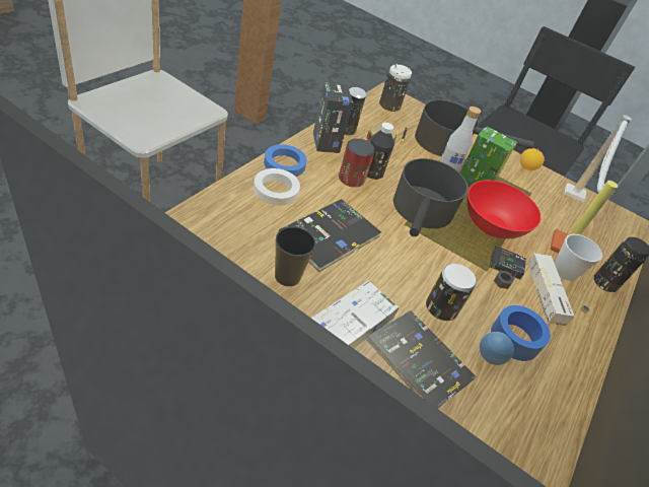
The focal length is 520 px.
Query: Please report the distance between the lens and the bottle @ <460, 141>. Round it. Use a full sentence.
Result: From where the picture was taken, the bottle @ <460, 141> is about 4 feet away.
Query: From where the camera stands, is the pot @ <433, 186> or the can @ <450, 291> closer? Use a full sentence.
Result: Looking at the pot @ <433, 186> and the can @ <450, 291>, the camera sits closer to the can.
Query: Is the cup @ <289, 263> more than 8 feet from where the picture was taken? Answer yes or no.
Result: No.
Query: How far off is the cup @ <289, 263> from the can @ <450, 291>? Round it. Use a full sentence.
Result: A straight line from the can @ <450, 291> to the cup @ <289, 263> would be 1 foot long.
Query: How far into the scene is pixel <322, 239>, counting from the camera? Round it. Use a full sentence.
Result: Pixel <322, 239> is at a depth of 4 feet.
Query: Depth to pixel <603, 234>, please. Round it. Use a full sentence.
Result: Relative to the camera, pixel <603, 234> sits at a depth of 5 feet.
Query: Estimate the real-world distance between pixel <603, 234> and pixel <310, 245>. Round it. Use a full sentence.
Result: The real-world distance between pixel <603, 234> and pixel <310, 245> is approximately 3 feet.
